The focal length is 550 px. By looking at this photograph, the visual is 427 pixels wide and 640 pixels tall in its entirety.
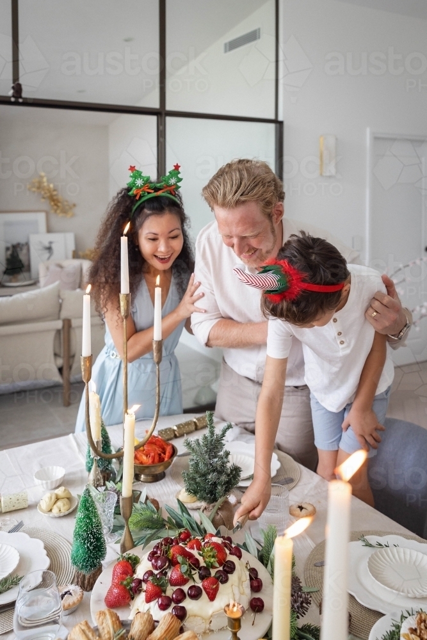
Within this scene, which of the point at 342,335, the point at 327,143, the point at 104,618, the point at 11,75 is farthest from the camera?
the point at 327,143

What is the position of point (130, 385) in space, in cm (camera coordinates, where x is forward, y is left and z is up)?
(207, 31, -24)

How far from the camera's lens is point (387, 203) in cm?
411

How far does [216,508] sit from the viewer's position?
1078 millimetres

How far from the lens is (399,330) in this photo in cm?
151

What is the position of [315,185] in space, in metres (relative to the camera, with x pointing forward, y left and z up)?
(3.88, -0.71, 0.94)

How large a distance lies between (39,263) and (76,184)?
45cm

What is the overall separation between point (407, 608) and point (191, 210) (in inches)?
104

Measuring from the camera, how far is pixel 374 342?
5.08 ft

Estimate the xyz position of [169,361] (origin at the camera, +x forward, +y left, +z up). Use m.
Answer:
(2.19, 0.17, -0.16)

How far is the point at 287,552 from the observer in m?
0.38

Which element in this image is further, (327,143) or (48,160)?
(327,143)

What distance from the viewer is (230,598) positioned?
0.80 meters

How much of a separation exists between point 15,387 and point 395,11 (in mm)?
3408

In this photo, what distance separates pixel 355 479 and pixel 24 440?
2034mm

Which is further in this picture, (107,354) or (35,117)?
(35,117)

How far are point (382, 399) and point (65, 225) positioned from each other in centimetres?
189

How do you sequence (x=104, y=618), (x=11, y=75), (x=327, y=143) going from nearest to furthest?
1. (x=104, y=618)
2. (x=11, y=75)
3. (x=327, y=143)

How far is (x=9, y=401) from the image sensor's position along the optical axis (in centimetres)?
296

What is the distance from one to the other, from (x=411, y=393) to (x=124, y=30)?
2.99m

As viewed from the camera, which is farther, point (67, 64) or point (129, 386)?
point (67, 64)

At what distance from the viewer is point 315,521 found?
1.19 meters

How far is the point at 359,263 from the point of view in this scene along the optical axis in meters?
1.95
